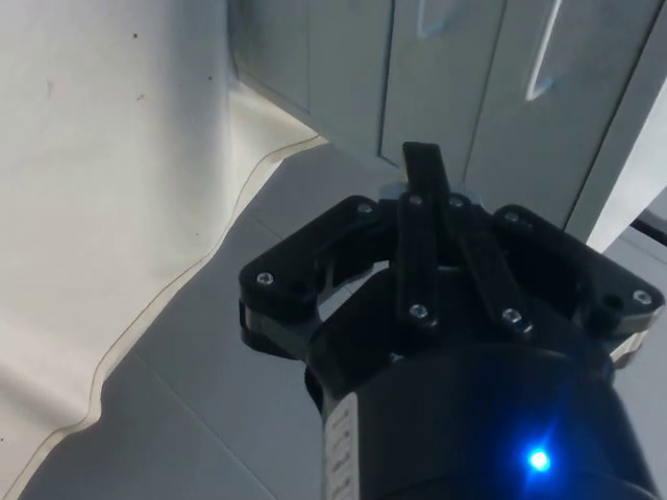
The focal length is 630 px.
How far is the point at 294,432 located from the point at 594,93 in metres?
1.06

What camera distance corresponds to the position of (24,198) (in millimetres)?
490

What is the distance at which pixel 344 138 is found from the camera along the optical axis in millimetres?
508

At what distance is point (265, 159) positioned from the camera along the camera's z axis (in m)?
0.68

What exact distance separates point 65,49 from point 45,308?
23.8 cm

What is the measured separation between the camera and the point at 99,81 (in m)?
0.48

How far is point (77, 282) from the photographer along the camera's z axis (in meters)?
0.58

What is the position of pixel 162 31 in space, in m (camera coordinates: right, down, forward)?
(-0.134, -0.177, 0.493)

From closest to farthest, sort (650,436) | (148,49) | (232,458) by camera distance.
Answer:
(148,49) → (650,436) → (232,458)

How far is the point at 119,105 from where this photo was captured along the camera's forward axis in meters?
0.50

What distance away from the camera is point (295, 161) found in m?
1.50

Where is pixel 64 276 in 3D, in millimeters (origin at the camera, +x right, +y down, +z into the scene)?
(-240, 14, 563)

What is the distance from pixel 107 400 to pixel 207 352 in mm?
247

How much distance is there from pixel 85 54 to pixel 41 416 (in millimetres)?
367

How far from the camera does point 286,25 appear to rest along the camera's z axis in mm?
485

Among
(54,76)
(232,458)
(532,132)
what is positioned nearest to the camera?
(532,132)

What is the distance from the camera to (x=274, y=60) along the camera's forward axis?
521 millimetres

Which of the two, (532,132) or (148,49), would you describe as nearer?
(532,132)

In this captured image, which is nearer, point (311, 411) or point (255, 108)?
point (255, 108)

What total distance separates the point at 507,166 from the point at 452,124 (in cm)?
4.6

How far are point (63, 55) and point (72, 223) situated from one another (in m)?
0.15

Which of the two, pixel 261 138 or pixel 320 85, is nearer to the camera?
pixel 320 85

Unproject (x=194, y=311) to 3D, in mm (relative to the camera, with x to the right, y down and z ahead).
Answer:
(-319, 115, 1430)
